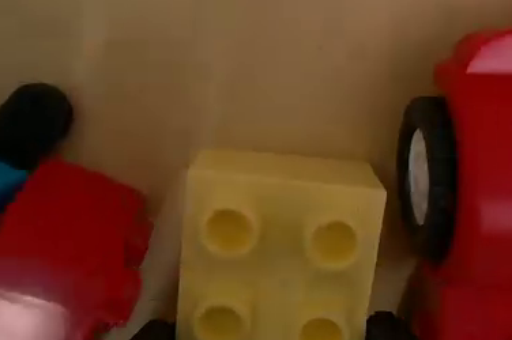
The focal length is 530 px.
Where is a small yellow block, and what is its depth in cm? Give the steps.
Location: (282, 230)
Opposite edges: (182, 263), (370, 282)
Apparent size = √((370 − 182)² + (282 − 263)²) = 189 px
Actual size ≈ 3.1 cm
Depth = focal length × actual size / apparent size = 530 × 3.1 / 189 = 8.7 cm
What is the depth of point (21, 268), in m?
0.08
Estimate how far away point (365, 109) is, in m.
0.10
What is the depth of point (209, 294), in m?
0.09
